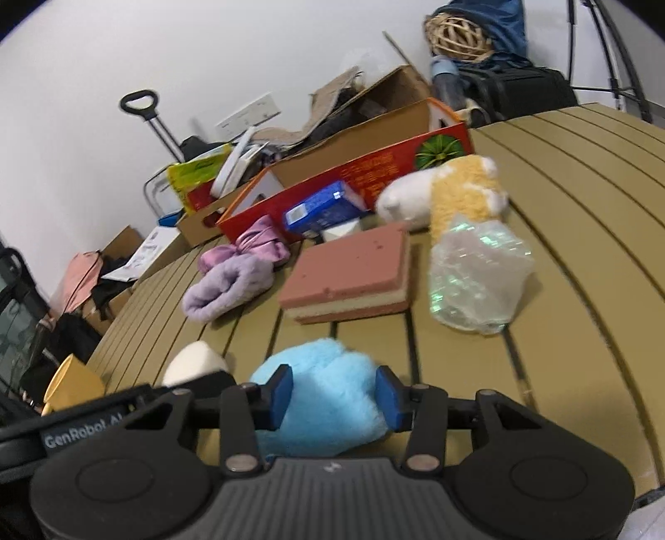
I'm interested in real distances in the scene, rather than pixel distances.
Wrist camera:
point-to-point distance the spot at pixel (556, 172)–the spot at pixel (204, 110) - 118cm.
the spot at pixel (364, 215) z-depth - 33cm.
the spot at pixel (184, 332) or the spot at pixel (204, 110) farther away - The spot at pixel (204, 110).
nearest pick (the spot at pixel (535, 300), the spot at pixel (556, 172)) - The spot at pixel (535, 300).
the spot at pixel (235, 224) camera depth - 38cm.
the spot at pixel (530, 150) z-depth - 30cm.
